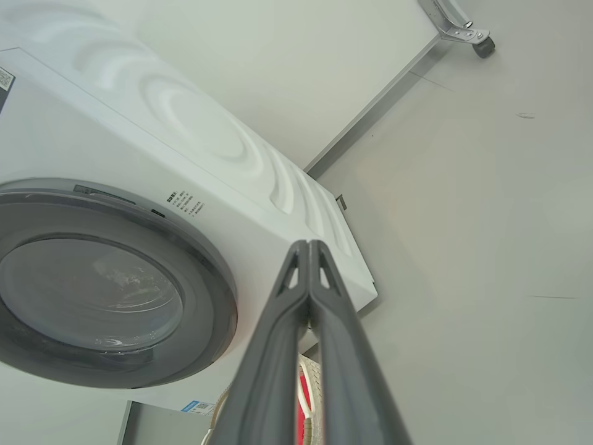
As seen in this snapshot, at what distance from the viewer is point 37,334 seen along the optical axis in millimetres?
492

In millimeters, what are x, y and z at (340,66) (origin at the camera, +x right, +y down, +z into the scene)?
(115, -415, 837)

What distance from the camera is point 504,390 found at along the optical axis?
33.9cm

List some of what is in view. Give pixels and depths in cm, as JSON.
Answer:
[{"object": "door", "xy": [81, 291], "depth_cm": 49.9}]

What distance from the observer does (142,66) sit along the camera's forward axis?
536 mm

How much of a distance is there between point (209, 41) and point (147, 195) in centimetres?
55.4

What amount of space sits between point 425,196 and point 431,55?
1.844 feet

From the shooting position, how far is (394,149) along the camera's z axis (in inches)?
32.42

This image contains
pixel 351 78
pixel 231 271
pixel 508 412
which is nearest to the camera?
pixel 508 412

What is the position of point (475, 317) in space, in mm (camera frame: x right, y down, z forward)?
(253, 135, 417)

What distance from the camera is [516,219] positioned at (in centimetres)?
45.1

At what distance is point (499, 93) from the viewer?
622 millimetres

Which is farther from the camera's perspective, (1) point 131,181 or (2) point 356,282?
(2) point 356,282

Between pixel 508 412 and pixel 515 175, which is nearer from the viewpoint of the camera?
pixel 508 412

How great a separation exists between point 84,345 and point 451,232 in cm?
69.4

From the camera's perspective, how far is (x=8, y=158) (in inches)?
13.85

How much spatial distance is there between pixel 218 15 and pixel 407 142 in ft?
1.808

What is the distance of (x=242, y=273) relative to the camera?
0.481 meters
